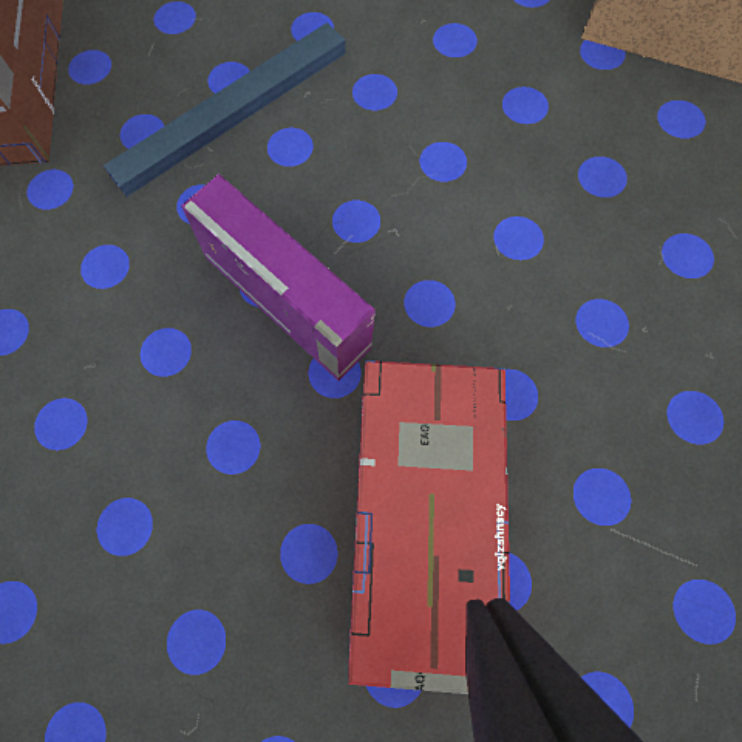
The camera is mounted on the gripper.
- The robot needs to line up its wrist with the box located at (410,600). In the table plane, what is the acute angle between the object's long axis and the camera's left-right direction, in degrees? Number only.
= 87
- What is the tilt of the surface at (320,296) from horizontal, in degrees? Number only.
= 0
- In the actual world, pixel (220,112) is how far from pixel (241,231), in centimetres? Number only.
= 6.9
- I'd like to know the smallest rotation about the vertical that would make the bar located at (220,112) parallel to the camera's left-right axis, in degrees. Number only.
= 40
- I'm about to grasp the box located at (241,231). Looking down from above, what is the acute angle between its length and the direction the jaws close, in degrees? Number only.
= 47
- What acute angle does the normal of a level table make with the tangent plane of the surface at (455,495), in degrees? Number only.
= 90
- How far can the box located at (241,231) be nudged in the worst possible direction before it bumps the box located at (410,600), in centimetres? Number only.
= 0.7
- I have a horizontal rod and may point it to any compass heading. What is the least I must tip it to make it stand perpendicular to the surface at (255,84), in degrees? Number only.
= 90
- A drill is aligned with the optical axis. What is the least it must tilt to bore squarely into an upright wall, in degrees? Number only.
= 72
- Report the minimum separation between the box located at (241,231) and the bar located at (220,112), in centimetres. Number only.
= 3.5
